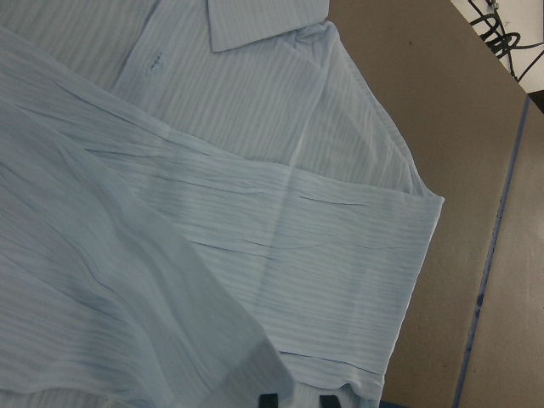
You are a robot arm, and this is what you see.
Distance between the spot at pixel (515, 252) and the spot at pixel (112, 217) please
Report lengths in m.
0.471 meters.

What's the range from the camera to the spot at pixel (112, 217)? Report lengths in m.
0.223 meters.

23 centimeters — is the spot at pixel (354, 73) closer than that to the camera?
No.

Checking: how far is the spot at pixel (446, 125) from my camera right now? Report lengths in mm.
408 millimeters.

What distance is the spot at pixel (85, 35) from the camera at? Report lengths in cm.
22.1 centimeters.

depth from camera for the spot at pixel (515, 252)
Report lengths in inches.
19.1 inches.

